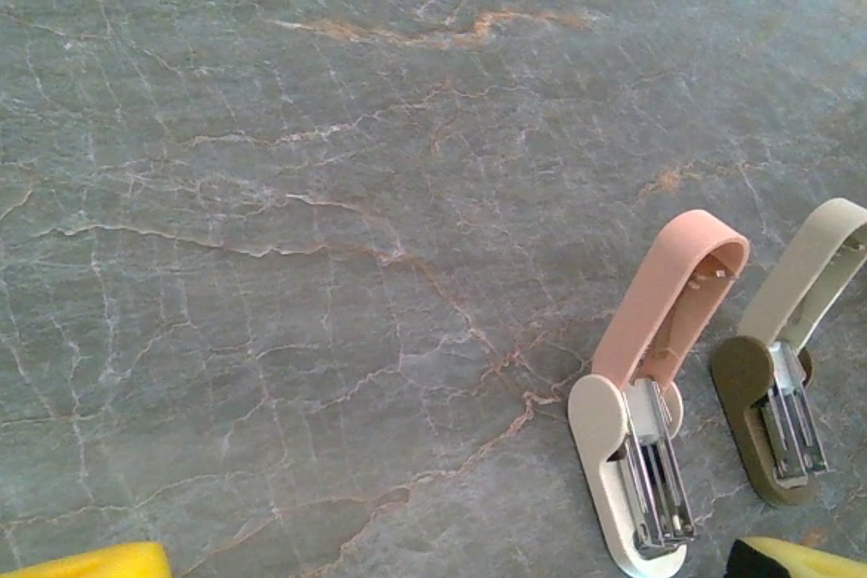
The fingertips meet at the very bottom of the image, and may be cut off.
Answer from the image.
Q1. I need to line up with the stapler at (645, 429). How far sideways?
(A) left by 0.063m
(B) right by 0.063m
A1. B

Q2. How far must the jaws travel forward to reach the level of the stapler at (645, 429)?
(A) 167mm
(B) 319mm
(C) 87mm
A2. C

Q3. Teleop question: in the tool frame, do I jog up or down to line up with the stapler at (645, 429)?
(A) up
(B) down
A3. B

